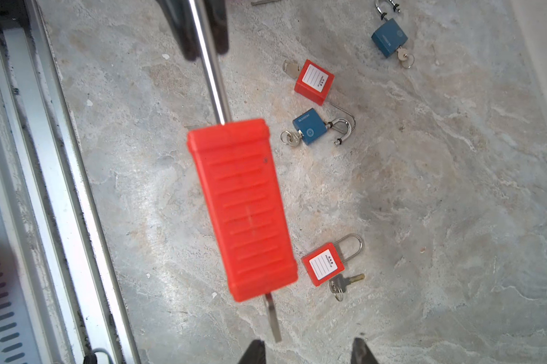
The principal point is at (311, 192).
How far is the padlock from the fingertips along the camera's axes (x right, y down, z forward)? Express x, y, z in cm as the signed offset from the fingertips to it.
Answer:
-1.5, -5.2, -2.9
